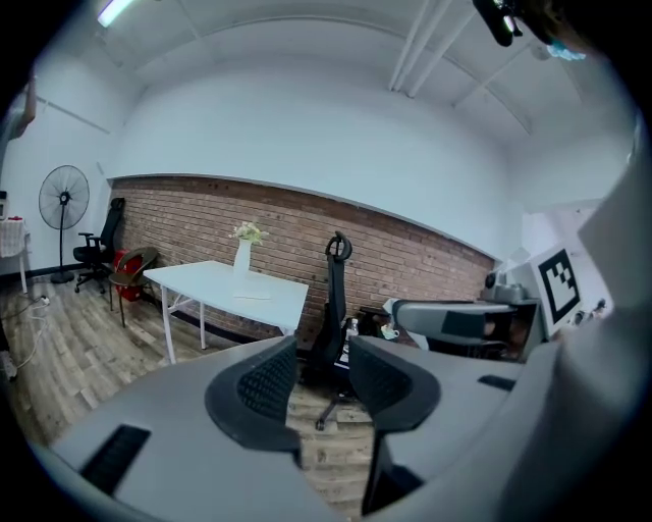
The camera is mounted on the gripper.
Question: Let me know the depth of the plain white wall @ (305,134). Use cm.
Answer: 101.2 cm

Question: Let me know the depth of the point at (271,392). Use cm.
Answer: 7.7 cm

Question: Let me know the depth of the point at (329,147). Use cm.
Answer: 103.3 cm

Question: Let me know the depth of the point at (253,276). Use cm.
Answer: 96.7 cm

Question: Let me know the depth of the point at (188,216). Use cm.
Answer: 115.0 cm

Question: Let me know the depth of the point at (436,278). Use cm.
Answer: 130.9 cm

